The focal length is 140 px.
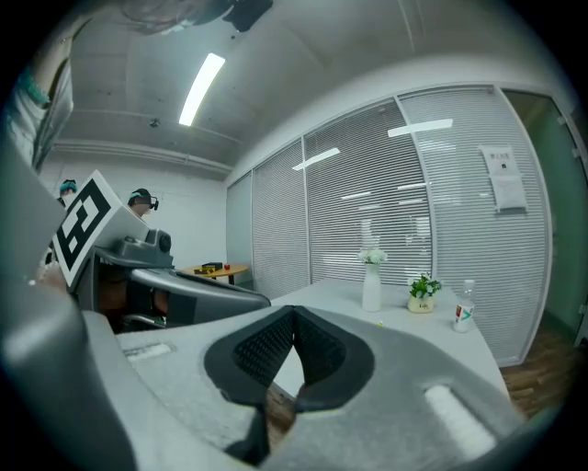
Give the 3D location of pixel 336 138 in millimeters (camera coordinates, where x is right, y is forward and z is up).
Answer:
(427, 1265, 1029)

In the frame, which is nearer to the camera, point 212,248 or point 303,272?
point 303,272

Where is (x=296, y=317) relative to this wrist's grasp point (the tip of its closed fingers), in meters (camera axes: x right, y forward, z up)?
(0.007, -0.009, -0.010)

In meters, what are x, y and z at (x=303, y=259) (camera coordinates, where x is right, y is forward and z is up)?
(0.081, 1.526, -0.271)

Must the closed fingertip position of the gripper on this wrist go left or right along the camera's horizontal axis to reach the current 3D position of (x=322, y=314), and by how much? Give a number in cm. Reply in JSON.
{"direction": "right", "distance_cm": 2.5}

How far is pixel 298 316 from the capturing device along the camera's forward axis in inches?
3.76

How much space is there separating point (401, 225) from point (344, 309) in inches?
30.40

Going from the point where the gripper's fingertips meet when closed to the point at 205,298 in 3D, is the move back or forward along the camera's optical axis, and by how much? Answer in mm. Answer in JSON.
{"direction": "back", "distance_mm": 32}

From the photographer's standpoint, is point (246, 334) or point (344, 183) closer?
point (246, 334)

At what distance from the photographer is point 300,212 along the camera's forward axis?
1.566m

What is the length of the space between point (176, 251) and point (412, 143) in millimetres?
3835

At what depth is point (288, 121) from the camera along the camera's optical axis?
5.627ft

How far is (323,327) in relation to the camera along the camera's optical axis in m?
0.072

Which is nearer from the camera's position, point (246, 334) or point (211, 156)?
point (246, 334)

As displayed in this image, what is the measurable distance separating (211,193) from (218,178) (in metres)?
0.433

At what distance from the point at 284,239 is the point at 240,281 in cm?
148.8

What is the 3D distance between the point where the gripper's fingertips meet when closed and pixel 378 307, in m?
0.703

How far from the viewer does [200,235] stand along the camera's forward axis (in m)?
2.663

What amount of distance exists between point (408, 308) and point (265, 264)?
5.855 ft

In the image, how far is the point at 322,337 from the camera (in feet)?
0.233

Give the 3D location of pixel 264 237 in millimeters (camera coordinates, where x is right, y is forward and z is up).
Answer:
(-476, 2014, -33)

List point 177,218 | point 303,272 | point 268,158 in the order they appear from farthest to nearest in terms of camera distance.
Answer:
point 177,218
point 268,158
point 303,272

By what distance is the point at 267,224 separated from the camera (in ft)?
6.447

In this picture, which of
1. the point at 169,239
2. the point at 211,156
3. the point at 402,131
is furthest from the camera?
the point at 211,156

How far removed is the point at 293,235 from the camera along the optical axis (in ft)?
5.349

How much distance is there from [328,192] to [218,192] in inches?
110.44

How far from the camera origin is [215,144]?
2.659 metres
